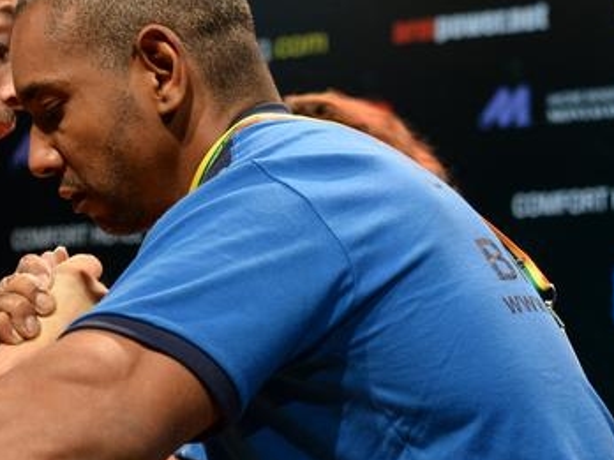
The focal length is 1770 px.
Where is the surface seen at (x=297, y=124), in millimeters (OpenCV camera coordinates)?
(-8, -89, 1502)

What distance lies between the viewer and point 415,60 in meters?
4.07

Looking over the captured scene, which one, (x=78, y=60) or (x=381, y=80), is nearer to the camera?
(x=78, y=60)

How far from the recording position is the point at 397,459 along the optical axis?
135 centimetres

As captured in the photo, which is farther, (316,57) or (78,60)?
(316,57)

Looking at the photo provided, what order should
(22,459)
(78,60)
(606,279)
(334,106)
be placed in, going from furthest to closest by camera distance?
(606,279) > (334,106) > (78,60) > (22,459)

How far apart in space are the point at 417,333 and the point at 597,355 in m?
2.47

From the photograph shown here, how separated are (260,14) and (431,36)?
435mm

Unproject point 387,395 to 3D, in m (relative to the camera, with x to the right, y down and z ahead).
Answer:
(0.06, 0.13, 1.36)

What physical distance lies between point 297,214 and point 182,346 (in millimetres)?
160

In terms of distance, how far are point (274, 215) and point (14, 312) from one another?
0.44 m

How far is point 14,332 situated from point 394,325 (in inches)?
18.0

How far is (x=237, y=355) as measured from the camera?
4.12ft

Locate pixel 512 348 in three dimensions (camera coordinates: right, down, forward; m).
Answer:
(0.16, 0.09, 1.39)

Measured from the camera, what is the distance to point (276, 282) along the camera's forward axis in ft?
4.24

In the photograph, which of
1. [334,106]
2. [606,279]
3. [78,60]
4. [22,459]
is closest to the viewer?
[22,459]

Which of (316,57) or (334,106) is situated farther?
(316,57)

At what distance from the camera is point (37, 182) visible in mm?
4349

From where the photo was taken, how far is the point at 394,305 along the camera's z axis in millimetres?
1367

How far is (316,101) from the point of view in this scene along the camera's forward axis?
2.76 m

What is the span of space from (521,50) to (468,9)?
0.54ft

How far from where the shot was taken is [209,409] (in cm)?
125

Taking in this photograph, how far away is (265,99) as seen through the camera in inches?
65.2
